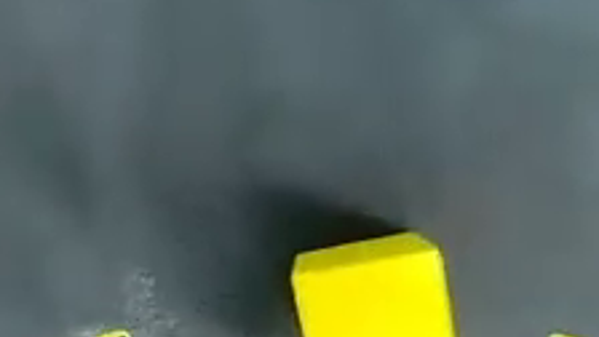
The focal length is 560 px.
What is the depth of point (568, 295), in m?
0.141
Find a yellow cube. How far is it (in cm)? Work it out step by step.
Location: (373, 300)
Endpoints: (304, 335), (451, 306)
Apparent span = √((451 - 304)² + (335 - 306)²) = 150 px
True span ≈ 3.0 cm
Distance from the camera = focal length × true span / apparent span = 560 × 3.0 / 150 = 11.2 cm
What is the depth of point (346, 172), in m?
0.140
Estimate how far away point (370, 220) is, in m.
0.140
